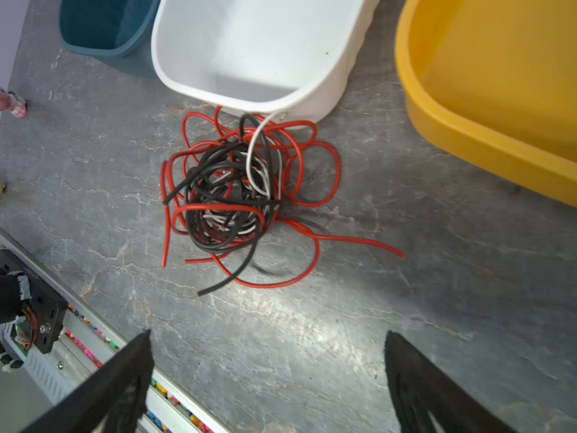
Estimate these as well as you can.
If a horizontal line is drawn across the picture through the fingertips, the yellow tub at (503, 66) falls above it.
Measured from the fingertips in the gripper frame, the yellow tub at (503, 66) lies 15.0 cm right, 9.3 cm up and 11.0 cm forward.
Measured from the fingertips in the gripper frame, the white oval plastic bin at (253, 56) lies 1.1 cm left, 10.4 cm up and 20.6 cm forward.
